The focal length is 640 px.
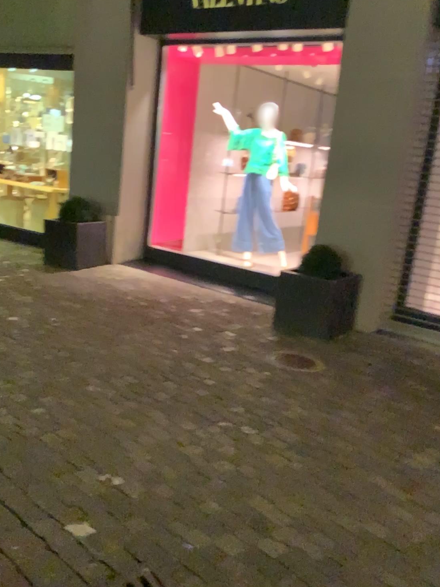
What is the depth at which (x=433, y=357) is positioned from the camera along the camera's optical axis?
4.95 m

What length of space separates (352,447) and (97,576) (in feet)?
5.15

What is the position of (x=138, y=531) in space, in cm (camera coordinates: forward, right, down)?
(238, -31, 90)

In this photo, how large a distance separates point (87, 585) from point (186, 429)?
1.23 m

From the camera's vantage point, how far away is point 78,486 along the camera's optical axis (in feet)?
8.60

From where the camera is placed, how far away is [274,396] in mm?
3805

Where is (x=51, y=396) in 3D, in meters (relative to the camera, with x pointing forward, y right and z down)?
(3.48, -0.93, 0.57)

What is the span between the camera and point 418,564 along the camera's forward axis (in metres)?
2.36

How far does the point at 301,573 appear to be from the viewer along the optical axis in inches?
88.1

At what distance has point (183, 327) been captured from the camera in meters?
4.97

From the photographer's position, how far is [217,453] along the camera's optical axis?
119 inches

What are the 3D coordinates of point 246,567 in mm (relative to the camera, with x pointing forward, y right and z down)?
(2248, 96, 974)

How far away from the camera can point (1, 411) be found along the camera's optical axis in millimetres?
3230

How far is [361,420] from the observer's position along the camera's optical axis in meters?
3.59
